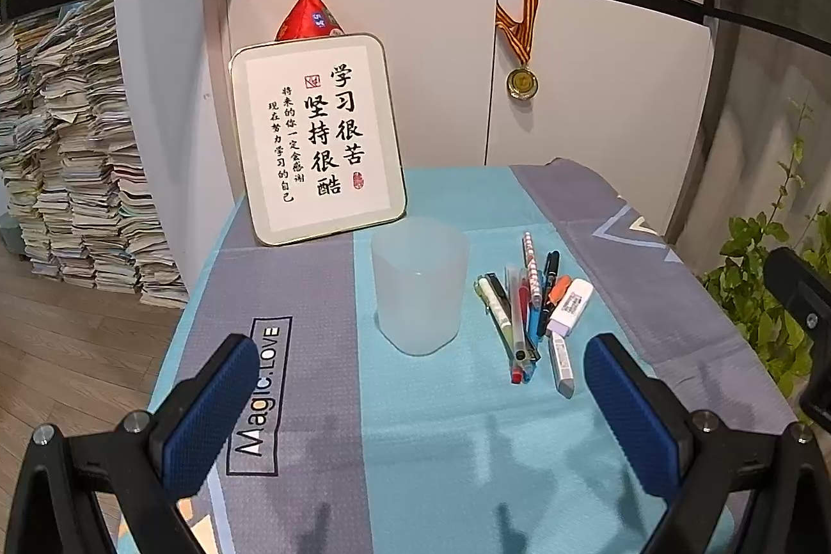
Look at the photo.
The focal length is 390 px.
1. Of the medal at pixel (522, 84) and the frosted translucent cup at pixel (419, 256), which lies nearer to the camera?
That's the frosted translucent cup.
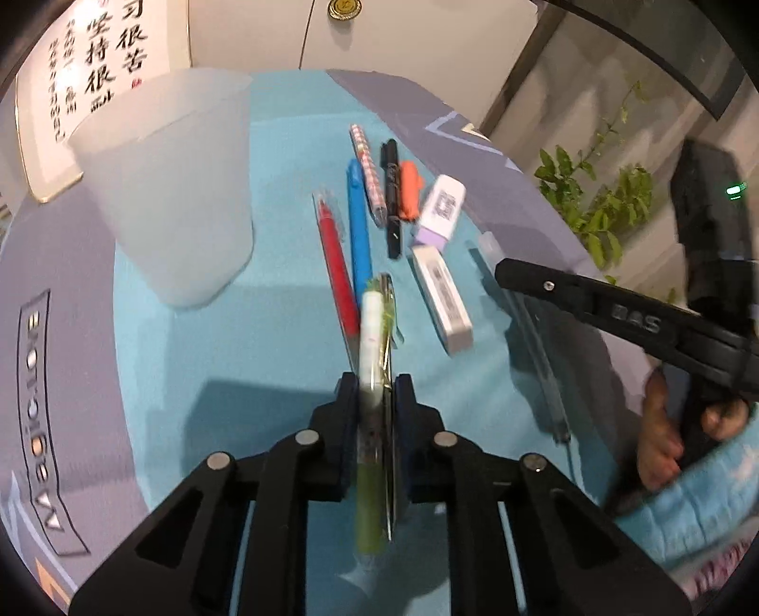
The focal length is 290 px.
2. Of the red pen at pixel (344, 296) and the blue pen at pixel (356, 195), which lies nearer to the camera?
That's the red pen.
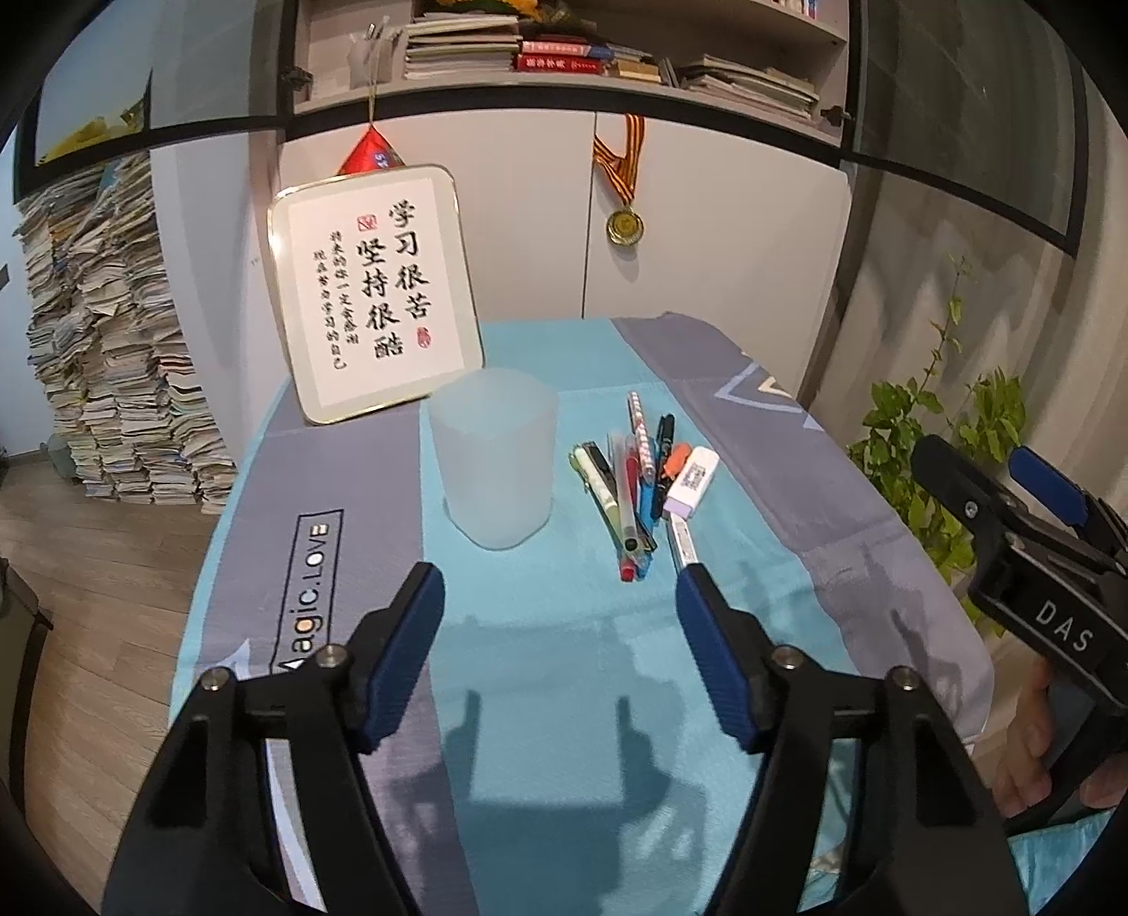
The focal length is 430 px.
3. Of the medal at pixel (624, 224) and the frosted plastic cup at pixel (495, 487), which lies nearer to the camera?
That's the frosted plastic cup.
